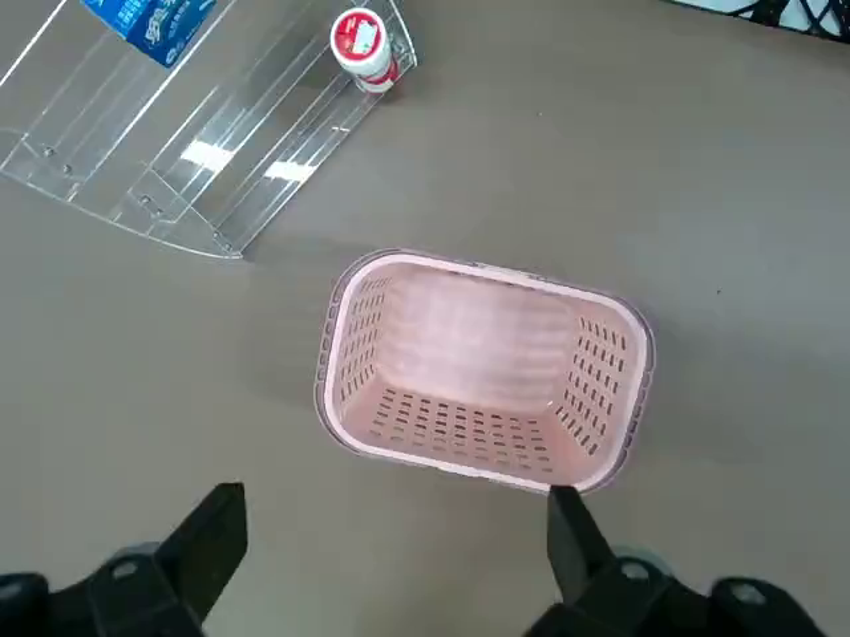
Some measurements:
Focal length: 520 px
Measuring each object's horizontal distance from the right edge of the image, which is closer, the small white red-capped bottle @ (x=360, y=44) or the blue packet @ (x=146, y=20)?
The small white red-capped bottle
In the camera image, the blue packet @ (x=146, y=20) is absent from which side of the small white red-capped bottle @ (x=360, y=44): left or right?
Right
